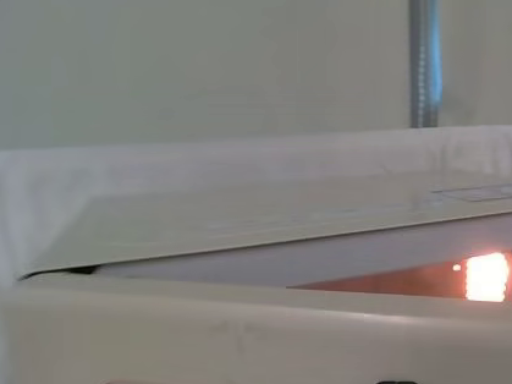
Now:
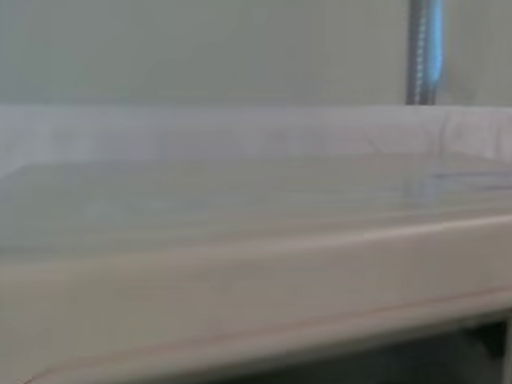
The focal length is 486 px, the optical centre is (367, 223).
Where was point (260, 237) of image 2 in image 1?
[300, 246]
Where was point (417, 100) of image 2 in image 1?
[420, 121]
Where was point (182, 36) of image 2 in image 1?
[207, 75]
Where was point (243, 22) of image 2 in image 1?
[260, 60]
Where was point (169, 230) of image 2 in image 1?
[231, 243]
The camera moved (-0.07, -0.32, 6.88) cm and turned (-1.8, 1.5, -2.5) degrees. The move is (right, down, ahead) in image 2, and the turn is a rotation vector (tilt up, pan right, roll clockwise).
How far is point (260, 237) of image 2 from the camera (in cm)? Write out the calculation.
Same point in image 1: (300, 246)
Lens distortion: small
With the camera's turn undone = (300, 246) rotated by (1.8, -1.5, 2.5) degrees = (286, 228)
Shift in x = 286 - 260 = 26 px
Pixels from centre = 286 - 367 = -81 px
Depth = (focal length * move right - pixels from centre * move ahead) / shift = (486 * (-0.07) - (-81) * 6.88) / 26 = (-34.02 - (-557.28)) / 26 = 523.26 / 26 = 20.1 cm
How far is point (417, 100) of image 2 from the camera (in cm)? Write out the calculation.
Same point in image 1: (420, 121)
Lens distortion: small
With the camera's turn undone = (420, 121) rotated by (1.8, -1.5, 2.5) degrees = (412, 107)
Shift in y = 107 - 100 = 7 px, too small to triangulate
Estimated depth ≈ 85.2 cm
